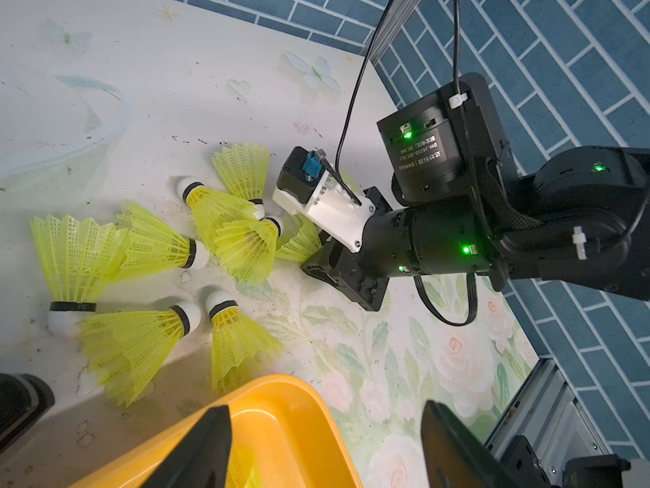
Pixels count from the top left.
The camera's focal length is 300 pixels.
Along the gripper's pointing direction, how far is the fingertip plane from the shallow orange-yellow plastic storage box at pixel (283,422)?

~10.8 cm.

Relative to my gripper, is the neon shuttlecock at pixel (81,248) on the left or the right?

Left.

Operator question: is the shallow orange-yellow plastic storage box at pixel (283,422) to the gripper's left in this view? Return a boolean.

True

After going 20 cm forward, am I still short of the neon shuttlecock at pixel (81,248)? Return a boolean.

False

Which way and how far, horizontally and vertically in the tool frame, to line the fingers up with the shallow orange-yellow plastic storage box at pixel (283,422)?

3.8 cm left / 16.8 cm down.

